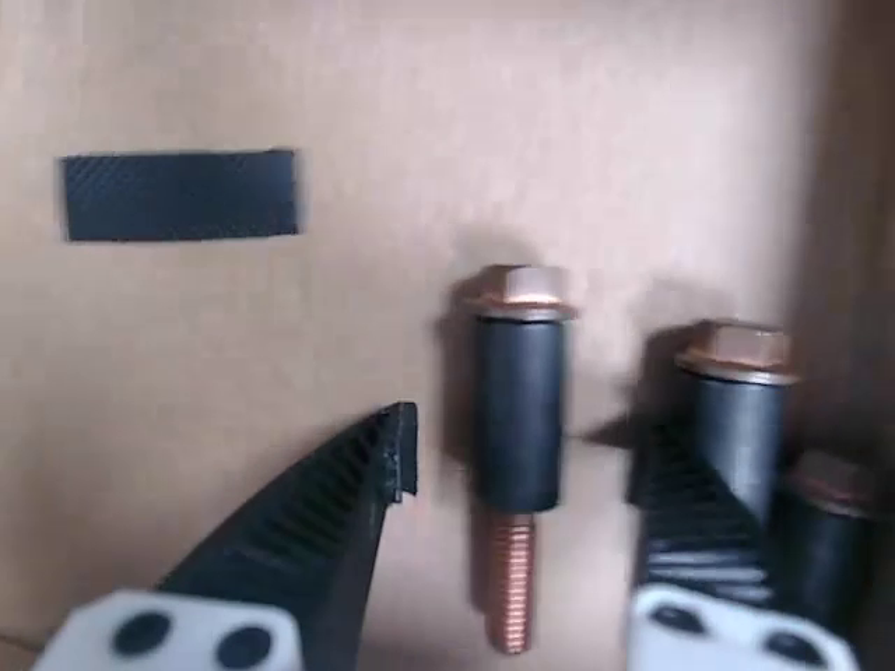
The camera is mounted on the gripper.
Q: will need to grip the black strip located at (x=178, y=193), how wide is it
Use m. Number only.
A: 0.02
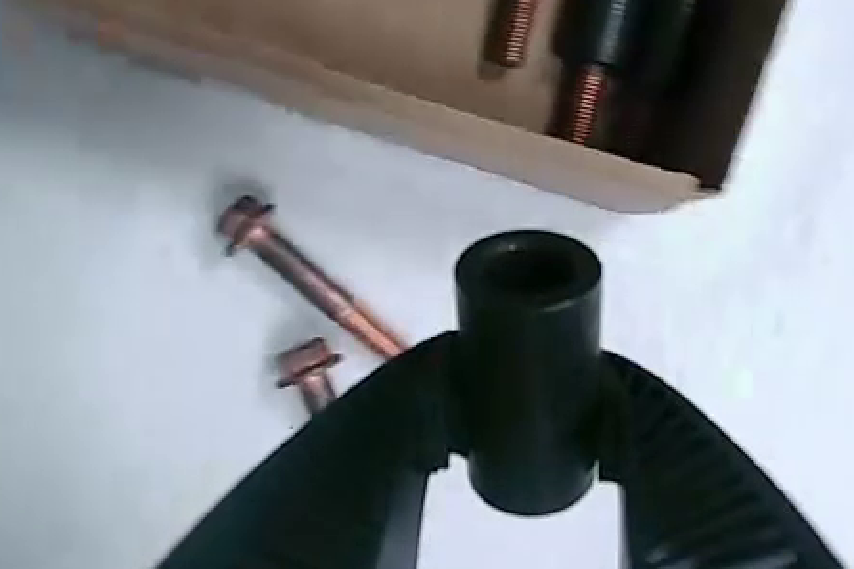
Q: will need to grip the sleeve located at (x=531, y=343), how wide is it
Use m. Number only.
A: 0.02
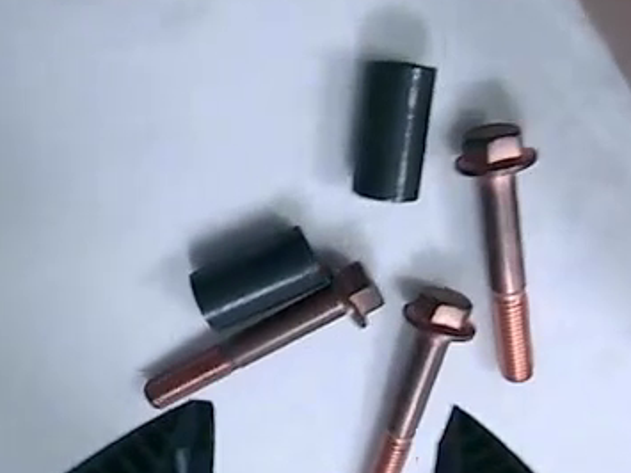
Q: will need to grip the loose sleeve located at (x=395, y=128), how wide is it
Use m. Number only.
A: 0.02
